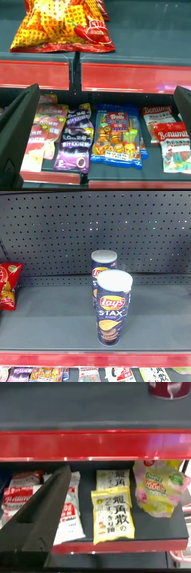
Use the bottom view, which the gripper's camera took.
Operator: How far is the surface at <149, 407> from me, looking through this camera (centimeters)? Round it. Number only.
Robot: 27
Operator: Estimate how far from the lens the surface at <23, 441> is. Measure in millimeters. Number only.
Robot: 275
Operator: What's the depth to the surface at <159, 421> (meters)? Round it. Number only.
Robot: 0.25
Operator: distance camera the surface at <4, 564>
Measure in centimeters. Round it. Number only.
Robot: 7
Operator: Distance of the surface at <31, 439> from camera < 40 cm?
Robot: yep
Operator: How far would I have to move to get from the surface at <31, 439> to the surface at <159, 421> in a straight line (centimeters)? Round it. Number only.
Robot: 19
